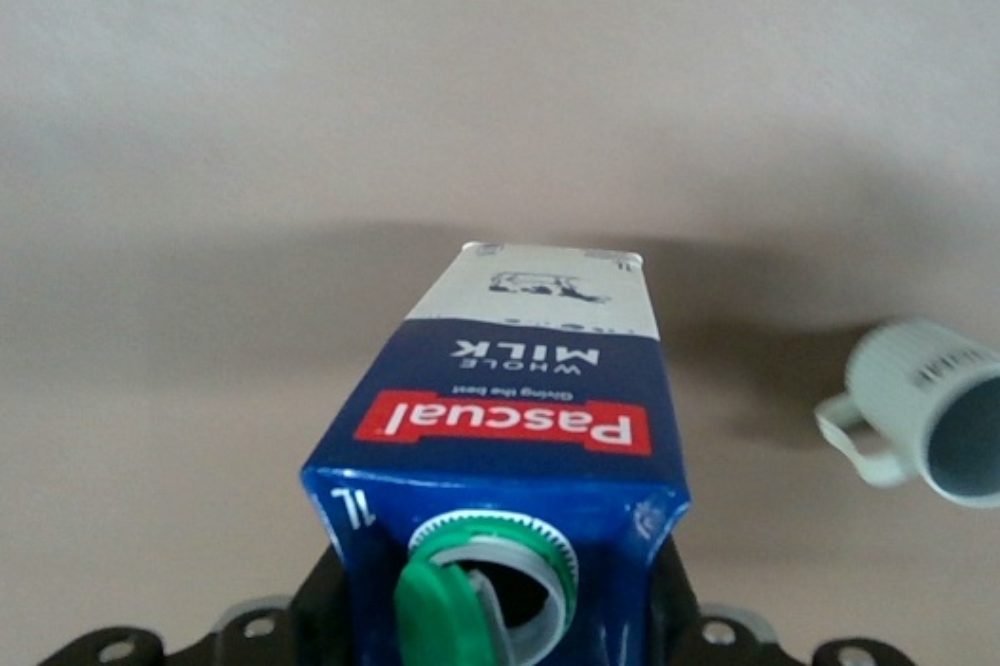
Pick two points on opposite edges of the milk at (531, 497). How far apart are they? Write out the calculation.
Actual size ≈ 6.2 cm
Opposite edges: (330, 529), (682, 474)
Size in the image = √((682 - 330)² + (529 - 474)²) = 356 px
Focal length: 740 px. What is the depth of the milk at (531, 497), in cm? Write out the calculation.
Depth = focal length · actual size / size in the image = 740 · 6.2 / 356 = 12.9 cm
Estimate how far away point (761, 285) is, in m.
0.455
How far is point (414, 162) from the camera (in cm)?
42.2
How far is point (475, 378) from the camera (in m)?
0.161
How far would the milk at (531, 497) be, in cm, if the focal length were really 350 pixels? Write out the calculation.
Depth = focal length · actual size / size in the image = 350 · 6.2 / 356 = 6.1 cm
